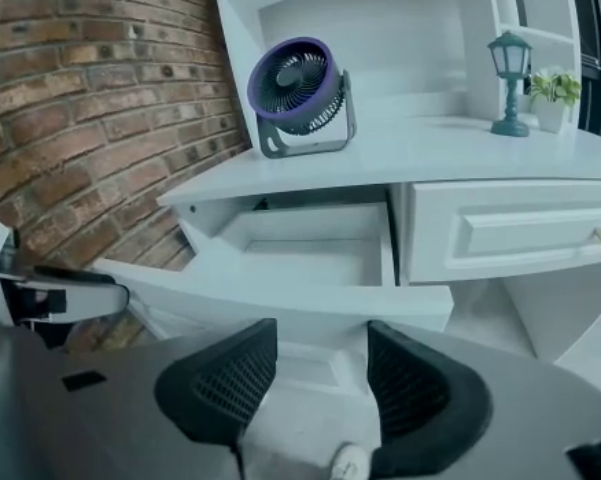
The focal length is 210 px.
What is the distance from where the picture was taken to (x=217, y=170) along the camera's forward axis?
1.299ft

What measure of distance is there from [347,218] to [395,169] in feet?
0.729

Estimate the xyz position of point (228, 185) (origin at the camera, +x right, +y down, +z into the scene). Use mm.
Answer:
(-97, -71, 266)

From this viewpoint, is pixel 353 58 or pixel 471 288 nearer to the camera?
pixel 353 58

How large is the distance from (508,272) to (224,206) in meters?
0.544

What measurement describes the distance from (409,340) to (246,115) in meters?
0.650

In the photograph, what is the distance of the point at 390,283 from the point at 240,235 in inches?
14.20

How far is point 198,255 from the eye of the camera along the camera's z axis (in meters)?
0.376

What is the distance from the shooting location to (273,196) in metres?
0.644

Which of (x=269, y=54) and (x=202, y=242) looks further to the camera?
(x=202, y=242)

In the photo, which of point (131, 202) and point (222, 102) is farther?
point (222, 102)

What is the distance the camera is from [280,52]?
0.271 m

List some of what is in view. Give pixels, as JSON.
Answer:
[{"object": "shut drawer", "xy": [526, 232]}]

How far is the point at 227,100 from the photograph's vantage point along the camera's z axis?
25.09 inches

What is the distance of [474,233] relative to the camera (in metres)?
0.194

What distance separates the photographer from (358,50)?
0.554 m

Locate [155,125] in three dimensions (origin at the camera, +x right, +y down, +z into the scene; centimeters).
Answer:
(-35.6, -26.5, 41.1)

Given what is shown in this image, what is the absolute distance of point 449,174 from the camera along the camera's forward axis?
0.563 feet
